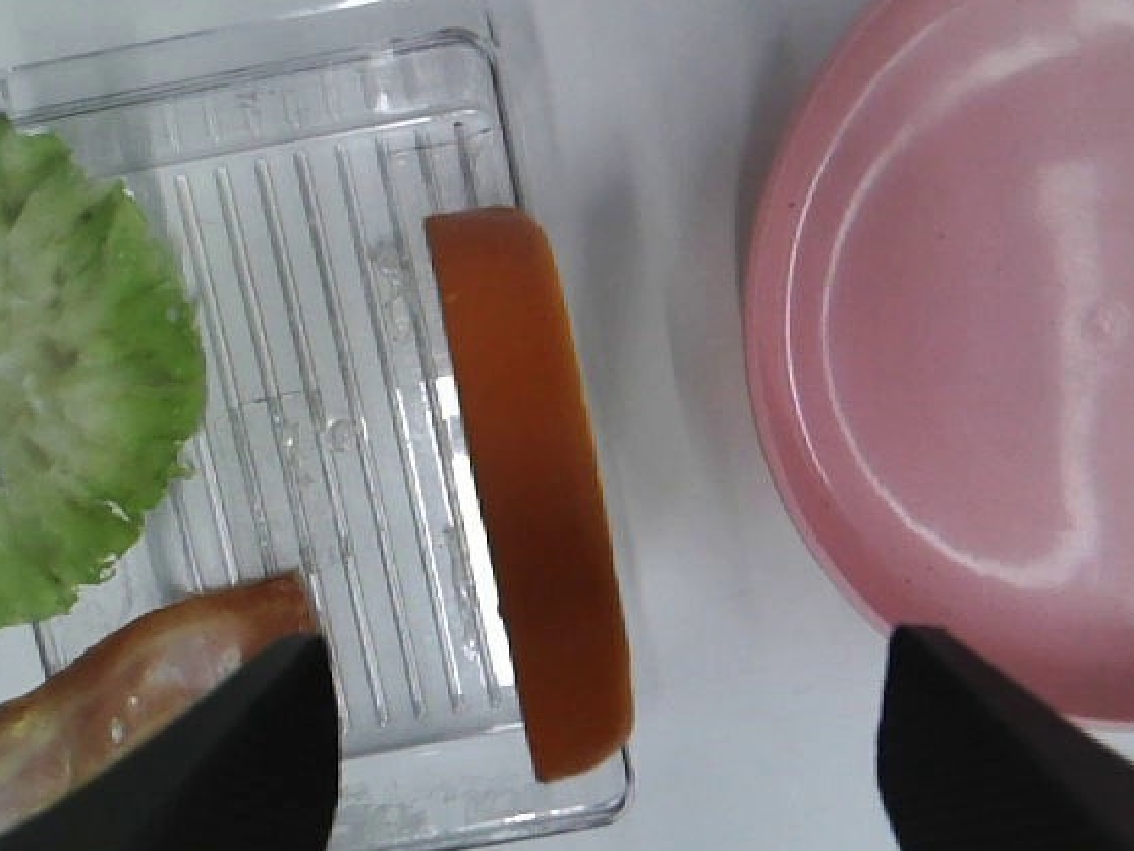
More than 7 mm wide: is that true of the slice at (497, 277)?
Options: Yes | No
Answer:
Yes
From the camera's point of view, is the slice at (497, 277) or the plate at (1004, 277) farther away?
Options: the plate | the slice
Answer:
the plate
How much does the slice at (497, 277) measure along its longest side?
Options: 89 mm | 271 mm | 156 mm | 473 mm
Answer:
89 mm
